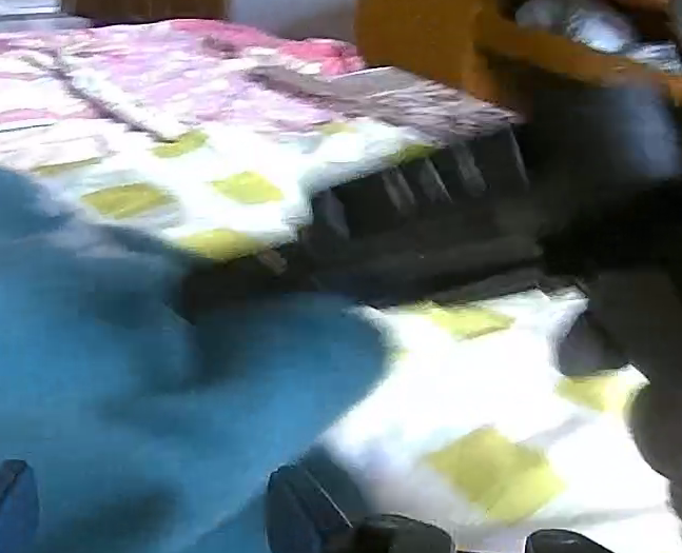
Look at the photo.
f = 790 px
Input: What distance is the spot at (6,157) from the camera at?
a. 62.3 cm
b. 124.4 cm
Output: a
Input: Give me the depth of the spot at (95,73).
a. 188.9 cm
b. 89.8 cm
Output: b
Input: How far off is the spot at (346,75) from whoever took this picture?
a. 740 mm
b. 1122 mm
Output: b
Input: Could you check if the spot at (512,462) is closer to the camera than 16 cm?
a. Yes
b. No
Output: b
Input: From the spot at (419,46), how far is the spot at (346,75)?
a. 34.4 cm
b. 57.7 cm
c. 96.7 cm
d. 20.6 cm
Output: b
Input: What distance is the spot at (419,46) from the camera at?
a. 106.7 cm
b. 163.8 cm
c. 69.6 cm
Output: b
